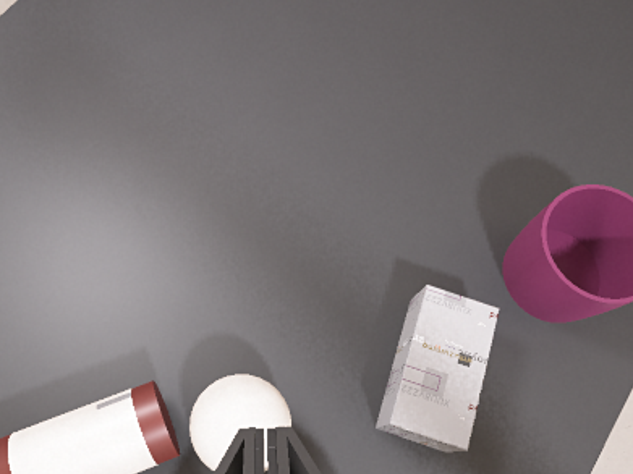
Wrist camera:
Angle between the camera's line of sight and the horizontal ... 67°
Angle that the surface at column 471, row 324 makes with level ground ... 0°
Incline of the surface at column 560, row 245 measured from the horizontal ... 0°
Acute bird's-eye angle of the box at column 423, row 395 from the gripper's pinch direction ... 70°
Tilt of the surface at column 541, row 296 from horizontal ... 87°
